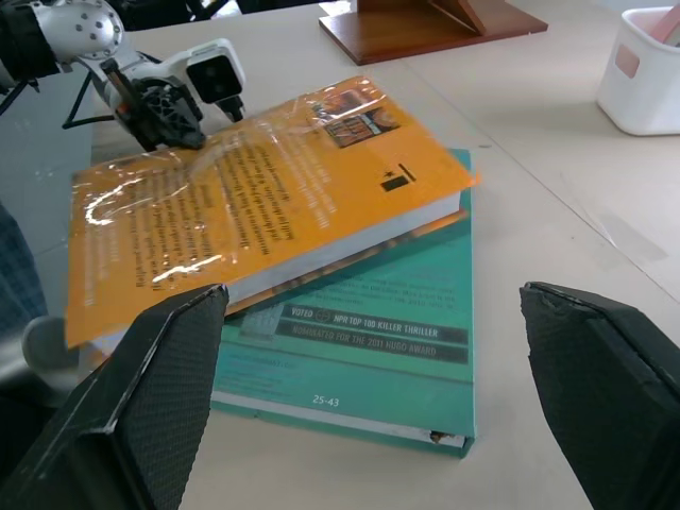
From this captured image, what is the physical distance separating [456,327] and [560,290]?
139 millimetres

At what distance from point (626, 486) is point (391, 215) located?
197 millimetres

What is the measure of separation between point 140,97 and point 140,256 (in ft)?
0.51

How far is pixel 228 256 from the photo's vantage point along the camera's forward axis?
0.24 m

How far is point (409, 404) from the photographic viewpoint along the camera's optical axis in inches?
7.63

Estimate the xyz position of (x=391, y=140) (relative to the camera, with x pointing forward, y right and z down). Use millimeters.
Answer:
(296, 41, -80)

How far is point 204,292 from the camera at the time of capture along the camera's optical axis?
3.58 inches

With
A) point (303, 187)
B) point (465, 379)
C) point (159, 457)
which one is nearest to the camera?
point (159, 457)

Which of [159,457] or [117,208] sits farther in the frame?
[117,208]

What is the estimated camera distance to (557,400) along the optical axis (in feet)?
0.27

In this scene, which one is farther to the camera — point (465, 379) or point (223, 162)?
point (223, 162)

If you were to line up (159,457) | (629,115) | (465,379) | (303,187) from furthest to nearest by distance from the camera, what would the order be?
(629,115) > (303,187) > (465,379) > (159,457)

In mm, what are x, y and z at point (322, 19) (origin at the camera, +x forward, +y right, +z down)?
(630, -17, -354)

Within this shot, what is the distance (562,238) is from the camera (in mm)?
310

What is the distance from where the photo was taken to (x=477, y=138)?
40.4 centimetres

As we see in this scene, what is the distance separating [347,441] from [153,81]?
0.31 metres

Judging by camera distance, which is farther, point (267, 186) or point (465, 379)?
point (267, 186)

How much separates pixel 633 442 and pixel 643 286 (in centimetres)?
27.3

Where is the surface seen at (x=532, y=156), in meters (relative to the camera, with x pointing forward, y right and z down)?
(0.381, 0.182, -0.089)

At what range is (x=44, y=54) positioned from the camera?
0.35m

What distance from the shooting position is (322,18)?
2.066ft

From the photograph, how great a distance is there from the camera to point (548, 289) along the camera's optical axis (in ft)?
0.29

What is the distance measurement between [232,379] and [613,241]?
0.28m
